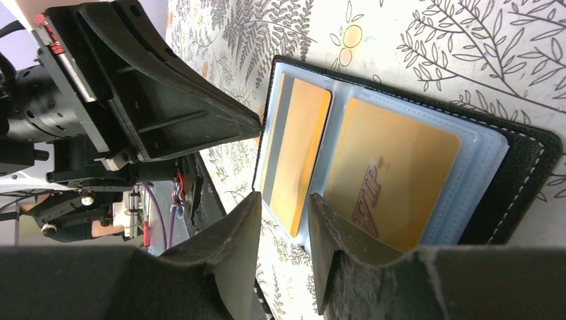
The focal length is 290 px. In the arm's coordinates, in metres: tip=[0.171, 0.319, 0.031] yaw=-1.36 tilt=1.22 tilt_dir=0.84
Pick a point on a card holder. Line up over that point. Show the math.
Card holder: pixel (533, 155)
Spot straight below the gripper: (323, 195)
Gap right in the picture: about 0.097 m
Gap up in the picture: about 0.021 m
Picture right, in the arm's axes = (cos(yaw), sin(yaw)) = (cos(-1.36), sin(-1.36)) = (0.209, -0.978)
Picture up, in the arm's axes = (-sin(yaw), cos(yaw)) = (0.978, 0.209)
Move = gap right * picture right + gap up * picture up = 0.097 * (0.209, -0.978) + 0.021 * (0.978, 0.209) = (0.041, -0.090) m
New position = tip + move = (0.171, 0.319) + (0.041, -0.090) = (0.212, 0.229) m
Distance to move = sqrt(0.041^2 + (-0.090)^2) = 0.099 m
Lined up already (within 0.02 m)? 0.099 >= 0.02, so no
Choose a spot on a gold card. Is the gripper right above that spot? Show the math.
Gold card: pixel (396, 153)
Spot straight below the gripper: (323, 195)
Gap right in the picture: about 0.057 m
Gap up in the picture: about 0.023 m
Picture right, in the arm's axes = (cos(yaw), sin(yaw)) = (cos(-1.36), sin(-1.36)) = (0.209, -0.978)
Picture up, in the arm's axes = (-sin(yaw), cos(yaw)) = (0.978, 0.209)
Move = gap right * picture right + gap up * picture up = 0.057 * (0.209, -0.978) + 0.023 * (0.978, 0.209) = (0.034, -0.051) m
New position = tip + move = (0.171, 0.319) + (0.034, -0.051) = (0.205, 0.268) m
Distance to move = sqrt(0.034^2 + (-0.051)^2) = 0.061 m
Lined up (within 0.02 m)? 0.061 >= 0.02, so no
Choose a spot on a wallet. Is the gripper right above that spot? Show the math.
Wallet: pixel (427, 169)
Spot straight below the gripper: (323, 195)
Gap right in the picture: about 0.069 m
Gap up in the picture: about 0.017 m
Picture right, in the arm's axes = (cos(yaw), sin(yaw)) = (cos(-1.36), sin(-1.36)) = (0.209, -0.978)
Picture up, in the arm's axes = (-sin(yaw), cos(yaw)) = (0.978, 0.209)
Move = gap right * picture right + gap up * picture up = 0.069 * (0.209, -0.978) + 0.017 * (0.978, 0.209) = (0.031, -0.064) m
New position = tip + move = (0.171, 0.319) + (0.031, -0.064) = (0.202, 0.255) m
Distance to move = sqrt(0.031^2 + (-0.064)^2) = 0.071 m
Lined up (within 0.02 m)? 0.071 >= 0.02, so no
